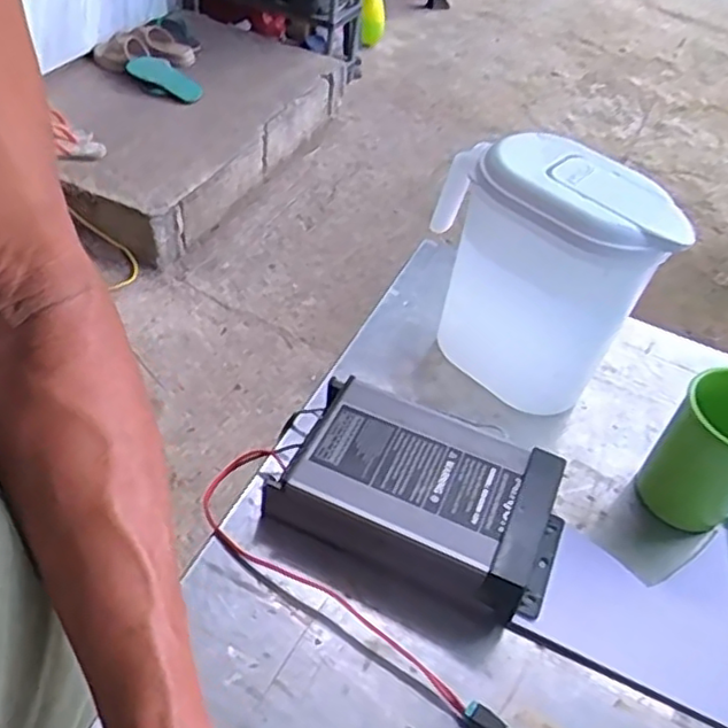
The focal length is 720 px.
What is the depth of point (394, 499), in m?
0.47
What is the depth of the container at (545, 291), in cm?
54.6
